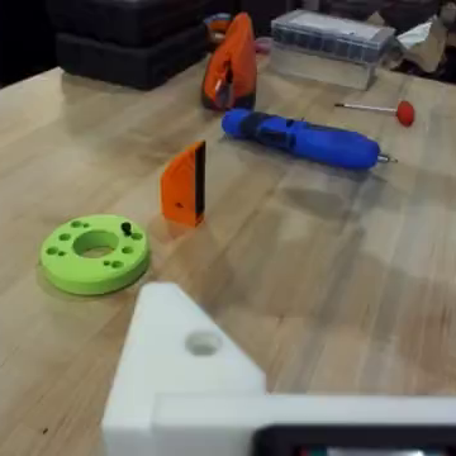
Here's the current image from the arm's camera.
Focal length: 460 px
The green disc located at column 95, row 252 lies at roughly 415 mm from the camera.
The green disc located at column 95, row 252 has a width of 87 mm.
